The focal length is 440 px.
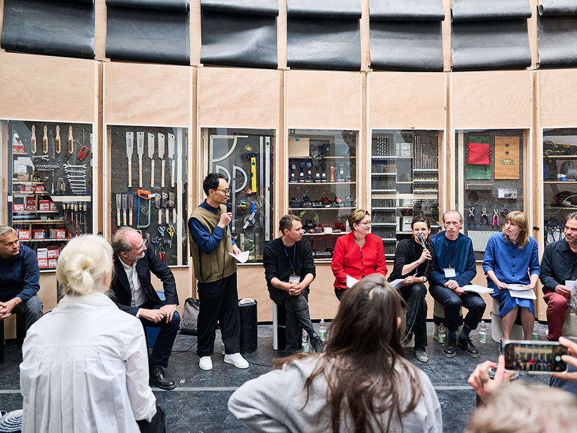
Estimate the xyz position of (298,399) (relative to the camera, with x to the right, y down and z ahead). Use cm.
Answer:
(3, 50, 120)

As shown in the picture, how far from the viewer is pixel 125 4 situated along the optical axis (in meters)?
4.96

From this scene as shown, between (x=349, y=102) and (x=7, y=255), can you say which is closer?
(x=7, y=255)

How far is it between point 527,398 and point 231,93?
4.81 meters

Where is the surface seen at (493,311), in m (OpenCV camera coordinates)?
(2.11, 0.98, 4.45)

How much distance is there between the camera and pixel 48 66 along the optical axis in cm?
471

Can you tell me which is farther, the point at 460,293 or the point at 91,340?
the point at 460,293

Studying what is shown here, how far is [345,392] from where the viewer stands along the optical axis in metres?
1.17

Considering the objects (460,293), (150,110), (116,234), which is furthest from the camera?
(150,110)

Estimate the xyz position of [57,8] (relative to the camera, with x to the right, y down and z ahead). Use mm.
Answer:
(-2557, -2299, 4868)

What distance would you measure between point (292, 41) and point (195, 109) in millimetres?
1428

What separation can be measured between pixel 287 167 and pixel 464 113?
2223 millimetres

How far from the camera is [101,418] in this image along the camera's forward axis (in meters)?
1.53

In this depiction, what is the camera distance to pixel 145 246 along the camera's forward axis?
11.5 feet

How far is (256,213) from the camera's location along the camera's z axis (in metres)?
5.30

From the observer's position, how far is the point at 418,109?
5.23 m

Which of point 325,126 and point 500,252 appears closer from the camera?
point 500,252

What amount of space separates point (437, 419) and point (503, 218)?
15.4ft

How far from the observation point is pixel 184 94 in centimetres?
500

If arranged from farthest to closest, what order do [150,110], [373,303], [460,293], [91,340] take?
[150,110]
[460,293]
[91,340]
[373,303]

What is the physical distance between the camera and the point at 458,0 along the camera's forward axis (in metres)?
5.32

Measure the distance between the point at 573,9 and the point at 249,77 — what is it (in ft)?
12.9

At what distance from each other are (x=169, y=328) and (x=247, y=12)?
3706 mm
